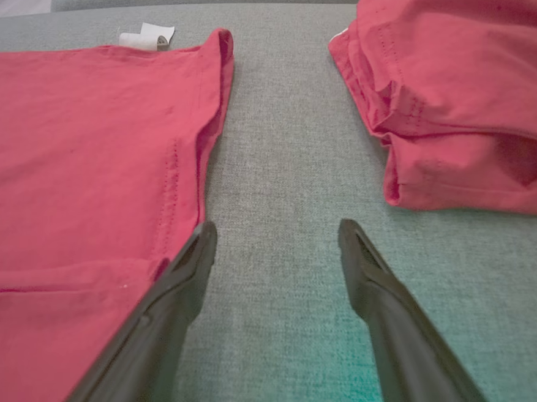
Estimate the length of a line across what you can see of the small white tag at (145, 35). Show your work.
Actual span ≈ 3.3 cm
Edge pixels: (122, 33), (171, 39)
Apparent span = √((171 - 122)² + (39 - 33)²) = 49 px
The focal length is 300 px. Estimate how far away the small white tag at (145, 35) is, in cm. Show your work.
Distance = focal length · actual span / apparent span = 300 · 3.3 / 49 = 20.2 cm
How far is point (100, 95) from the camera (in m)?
0.180
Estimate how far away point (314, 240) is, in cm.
12.8
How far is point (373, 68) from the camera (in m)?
0.155
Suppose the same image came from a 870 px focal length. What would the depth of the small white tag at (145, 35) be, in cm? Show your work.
Distance = focal length · actual span / apparent span = 870 · 3.3 / 49 = 58.6 cm
